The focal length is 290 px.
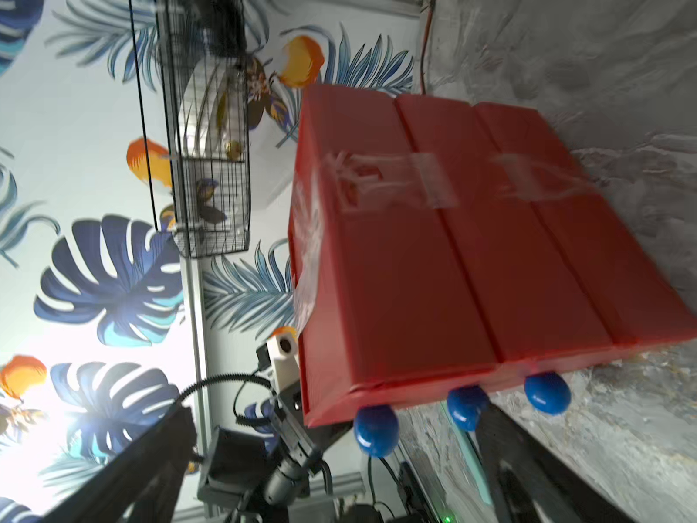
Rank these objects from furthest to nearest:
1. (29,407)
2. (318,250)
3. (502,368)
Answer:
(29,407)
(318,250)
(502,368)

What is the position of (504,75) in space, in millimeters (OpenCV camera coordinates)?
(166, -186, 317)

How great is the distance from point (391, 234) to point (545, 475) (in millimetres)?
111

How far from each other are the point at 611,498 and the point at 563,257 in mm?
195

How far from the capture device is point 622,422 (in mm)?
227

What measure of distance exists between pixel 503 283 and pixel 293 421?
26.8 cm

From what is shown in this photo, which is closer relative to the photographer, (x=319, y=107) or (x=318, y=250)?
(x=318, y=250)

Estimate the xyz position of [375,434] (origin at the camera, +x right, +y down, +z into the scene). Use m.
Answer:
(0.016, 0.100, 0.184)

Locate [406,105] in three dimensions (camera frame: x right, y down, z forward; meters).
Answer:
(0.044, -0.113, 0.227)

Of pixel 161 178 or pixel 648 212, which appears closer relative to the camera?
pixel 648 212

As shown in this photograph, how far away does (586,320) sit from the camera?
16.1 centimetres

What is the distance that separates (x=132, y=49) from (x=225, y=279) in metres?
0.37

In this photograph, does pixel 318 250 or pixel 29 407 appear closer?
pixel 318 250

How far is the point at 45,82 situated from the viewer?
0.41m

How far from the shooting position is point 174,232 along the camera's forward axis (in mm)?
514

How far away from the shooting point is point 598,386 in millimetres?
242

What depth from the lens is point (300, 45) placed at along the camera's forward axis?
0.49 meters

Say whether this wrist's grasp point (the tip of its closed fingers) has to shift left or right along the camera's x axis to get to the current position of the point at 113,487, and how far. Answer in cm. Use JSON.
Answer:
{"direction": "left", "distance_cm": 4.6}

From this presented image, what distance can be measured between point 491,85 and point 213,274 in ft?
1.70

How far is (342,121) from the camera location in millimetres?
201

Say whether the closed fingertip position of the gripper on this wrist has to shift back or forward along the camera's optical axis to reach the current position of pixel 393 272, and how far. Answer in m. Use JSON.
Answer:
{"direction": "forward", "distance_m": 0.055}

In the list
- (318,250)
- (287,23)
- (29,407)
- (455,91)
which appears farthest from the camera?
(29,407)

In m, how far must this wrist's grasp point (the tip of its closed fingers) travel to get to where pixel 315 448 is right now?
0.27

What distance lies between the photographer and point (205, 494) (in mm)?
337

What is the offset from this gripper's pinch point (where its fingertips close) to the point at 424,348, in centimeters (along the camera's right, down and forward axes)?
(3.7, -1.2, 3.9)

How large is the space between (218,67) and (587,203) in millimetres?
418

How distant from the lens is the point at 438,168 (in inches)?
7.76
